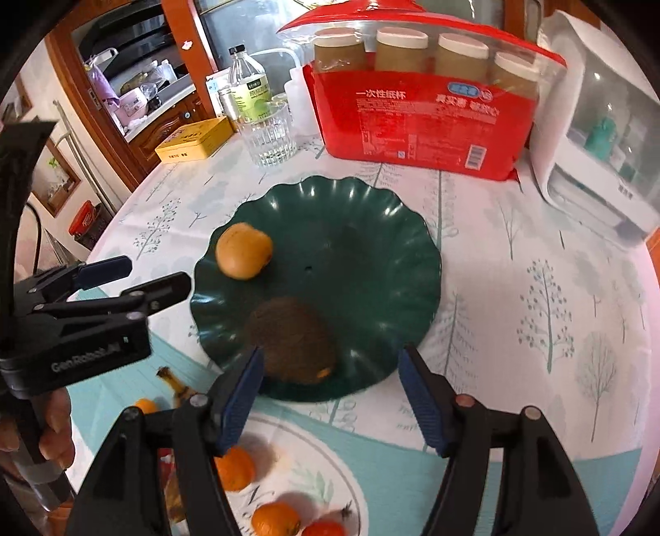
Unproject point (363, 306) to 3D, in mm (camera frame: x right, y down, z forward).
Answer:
(29, 20, 221)

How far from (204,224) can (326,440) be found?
1.008 feet

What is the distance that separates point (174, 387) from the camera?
158mm

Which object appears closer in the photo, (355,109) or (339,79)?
(339,79)

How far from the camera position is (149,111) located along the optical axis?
86.5cm

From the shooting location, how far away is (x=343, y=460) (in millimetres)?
167

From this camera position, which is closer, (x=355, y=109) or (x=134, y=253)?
(x=355, y=109)

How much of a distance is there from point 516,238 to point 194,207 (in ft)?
1.495

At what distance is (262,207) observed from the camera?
28.3 cm

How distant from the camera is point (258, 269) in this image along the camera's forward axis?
0.242 m

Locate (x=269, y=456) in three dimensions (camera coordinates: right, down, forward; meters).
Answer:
(-0.052, 0.147, 0.173)

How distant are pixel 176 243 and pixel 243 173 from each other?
0.510ft

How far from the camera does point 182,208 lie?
0.350 metres

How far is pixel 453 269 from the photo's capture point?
9.17 inches

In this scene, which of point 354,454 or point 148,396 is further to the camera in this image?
point 148,396

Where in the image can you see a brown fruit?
[294, 338]

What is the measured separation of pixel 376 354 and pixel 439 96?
0.892 feet

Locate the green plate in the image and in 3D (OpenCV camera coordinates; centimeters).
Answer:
(371, 215), at (4.4, -7.4, 26.1)

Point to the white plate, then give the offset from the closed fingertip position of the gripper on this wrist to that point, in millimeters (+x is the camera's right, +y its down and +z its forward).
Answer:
(288, 436), offset (-37, 92, 52)

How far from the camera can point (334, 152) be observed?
335mm
